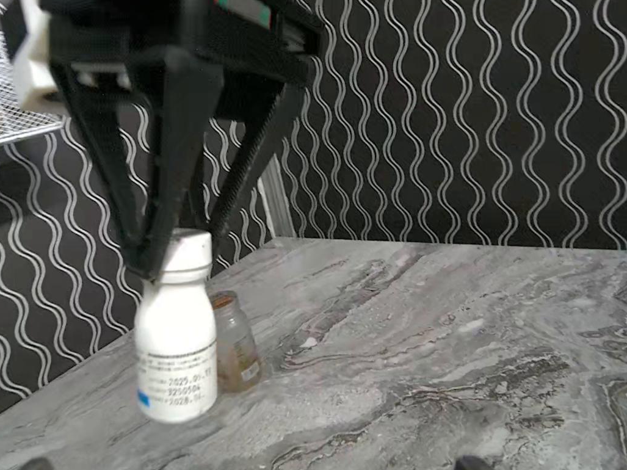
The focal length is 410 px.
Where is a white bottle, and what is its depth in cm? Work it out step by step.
Location: (175, 333)
Edge pixels: (135, 326), (215, 324)
Size in the image = √((215 - 135)² + (326 - 324)²) = 80 px
Actual size ≈ 3.2 cm
Distance = focal length · actual size / size in the image = 410 · 3.2 / 80 = 16.4 cm
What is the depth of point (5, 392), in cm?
57.7
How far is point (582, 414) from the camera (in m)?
0.312
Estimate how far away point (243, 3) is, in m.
0.124
